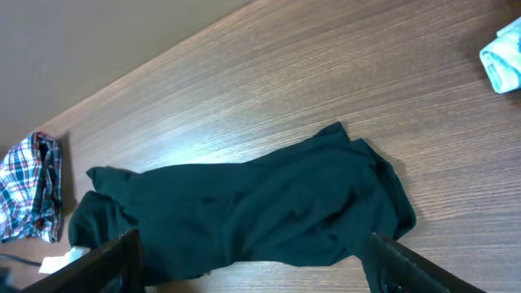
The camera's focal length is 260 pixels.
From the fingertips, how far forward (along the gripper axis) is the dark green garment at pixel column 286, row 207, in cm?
21.1
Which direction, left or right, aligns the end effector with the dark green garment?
right
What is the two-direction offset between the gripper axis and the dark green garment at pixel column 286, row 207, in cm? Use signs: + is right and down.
3.7, 14.7
